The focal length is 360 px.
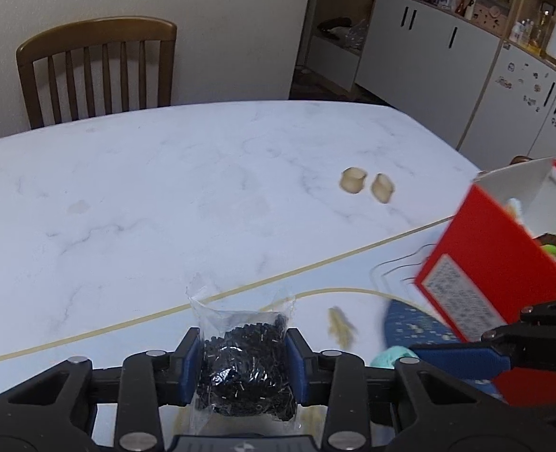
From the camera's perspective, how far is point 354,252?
0.307m

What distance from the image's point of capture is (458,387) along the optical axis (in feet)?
0.250

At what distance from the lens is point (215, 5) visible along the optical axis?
3.171 ft

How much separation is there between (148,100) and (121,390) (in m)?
1.081

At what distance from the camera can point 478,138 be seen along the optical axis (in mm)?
1826

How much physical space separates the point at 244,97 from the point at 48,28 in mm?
741

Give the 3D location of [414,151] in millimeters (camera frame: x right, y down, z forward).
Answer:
(205, -112, 496)

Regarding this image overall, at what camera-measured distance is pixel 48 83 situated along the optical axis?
2.570 feet

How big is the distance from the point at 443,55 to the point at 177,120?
2057 mm

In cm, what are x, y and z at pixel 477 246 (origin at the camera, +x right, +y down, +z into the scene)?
(14.6, 1.2, 23.0)

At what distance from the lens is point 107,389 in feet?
0.272

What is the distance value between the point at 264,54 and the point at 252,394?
4.167ft

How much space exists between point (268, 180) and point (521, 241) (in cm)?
24.3

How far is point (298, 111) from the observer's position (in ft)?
1.655

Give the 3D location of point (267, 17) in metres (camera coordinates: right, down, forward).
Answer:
(-0.020, -0.727, 1.092)

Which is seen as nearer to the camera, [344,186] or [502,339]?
[502,339]

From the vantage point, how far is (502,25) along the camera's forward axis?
61.29 inches

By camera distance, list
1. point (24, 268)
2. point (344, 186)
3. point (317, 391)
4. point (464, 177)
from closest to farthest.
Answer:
point (317, 391)
point (24, 268)
point (344, 186)
point (464, 177)

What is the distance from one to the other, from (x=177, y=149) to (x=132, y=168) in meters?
0.059

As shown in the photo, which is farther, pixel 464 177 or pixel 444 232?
pixel 464 177

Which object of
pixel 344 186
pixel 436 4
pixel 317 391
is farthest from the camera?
pixel 436 4

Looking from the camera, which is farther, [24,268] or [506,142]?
[506,142]

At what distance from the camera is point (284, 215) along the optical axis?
32.5cm
